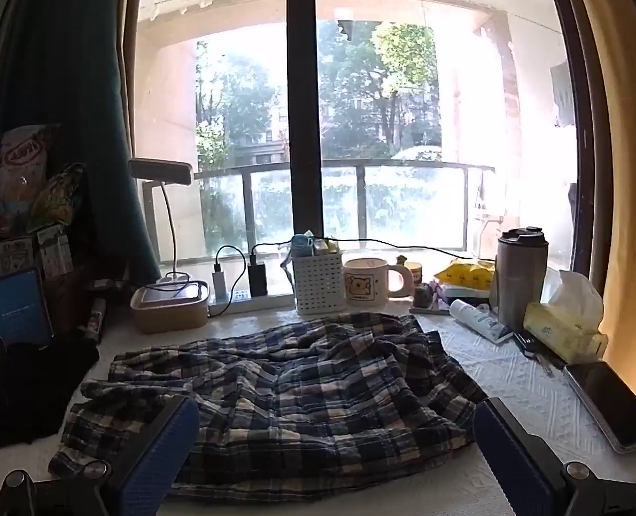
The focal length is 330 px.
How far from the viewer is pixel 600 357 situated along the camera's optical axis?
326 mm

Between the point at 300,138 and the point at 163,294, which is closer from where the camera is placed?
the point at 163,294

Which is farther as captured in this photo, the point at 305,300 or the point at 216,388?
the point at 305,300

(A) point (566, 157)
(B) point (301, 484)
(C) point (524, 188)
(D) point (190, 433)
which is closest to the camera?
(D) point (190, 433)

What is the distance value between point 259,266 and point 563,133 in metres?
1.762

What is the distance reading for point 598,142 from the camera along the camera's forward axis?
53.0 centimetres

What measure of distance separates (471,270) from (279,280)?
0.414m

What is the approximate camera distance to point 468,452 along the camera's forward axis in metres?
0.245

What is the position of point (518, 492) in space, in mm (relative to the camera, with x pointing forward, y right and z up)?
(60, 54, -62)

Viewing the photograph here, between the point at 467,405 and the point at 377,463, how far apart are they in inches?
4.20

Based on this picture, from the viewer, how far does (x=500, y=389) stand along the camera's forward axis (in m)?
0.331

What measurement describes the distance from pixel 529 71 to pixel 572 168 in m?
0.630

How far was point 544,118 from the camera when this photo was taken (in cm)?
145.3

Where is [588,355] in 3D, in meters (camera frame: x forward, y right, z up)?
(0.317, 0.363, -0.116)

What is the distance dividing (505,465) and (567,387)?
0.357 metres

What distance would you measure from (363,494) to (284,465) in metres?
0.072

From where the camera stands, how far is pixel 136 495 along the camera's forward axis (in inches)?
2.23

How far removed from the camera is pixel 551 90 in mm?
1332

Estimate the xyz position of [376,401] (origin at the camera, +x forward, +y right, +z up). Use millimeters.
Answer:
(284, 54, -134)

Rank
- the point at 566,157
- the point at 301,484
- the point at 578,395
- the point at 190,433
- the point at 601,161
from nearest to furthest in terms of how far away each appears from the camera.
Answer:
the point at 190,433, the point at 301,484, the point at 578,395, the point at 601,161, the point at 566,157

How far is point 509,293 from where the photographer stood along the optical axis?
1.490 ft

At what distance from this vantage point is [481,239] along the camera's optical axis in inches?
81.34

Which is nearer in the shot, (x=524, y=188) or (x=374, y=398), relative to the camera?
(x=374, y=398)
